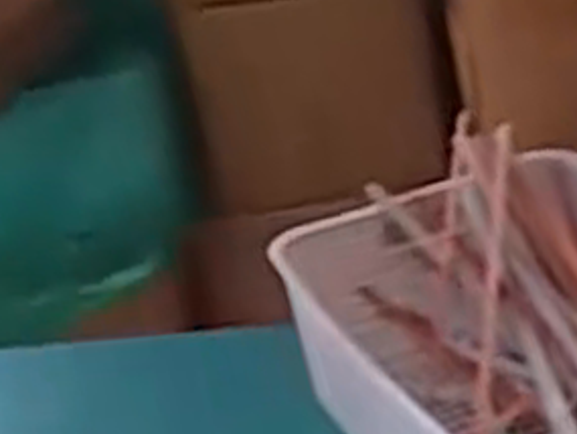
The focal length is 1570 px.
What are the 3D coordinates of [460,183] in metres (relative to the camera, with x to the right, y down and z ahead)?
(0.129, -0.025, 1.176)

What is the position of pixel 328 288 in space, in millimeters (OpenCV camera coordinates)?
(31, 54, 1179)

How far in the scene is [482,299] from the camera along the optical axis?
1.10 m

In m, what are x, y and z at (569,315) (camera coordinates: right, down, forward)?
(0.195, 0.068, 1.081)

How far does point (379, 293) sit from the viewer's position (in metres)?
1.17

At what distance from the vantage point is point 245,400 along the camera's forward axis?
46.56 inches

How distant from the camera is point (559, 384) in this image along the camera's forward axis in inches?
39.77

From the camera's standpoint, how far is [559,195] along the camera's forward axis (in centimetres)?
117.7

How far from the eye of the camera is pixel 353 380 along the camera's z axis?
3.658ft

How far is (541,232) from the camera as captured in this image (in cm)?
115.0

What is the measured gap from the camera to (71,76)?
2080 millimetres

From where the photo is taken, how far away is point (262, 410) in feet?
3.86
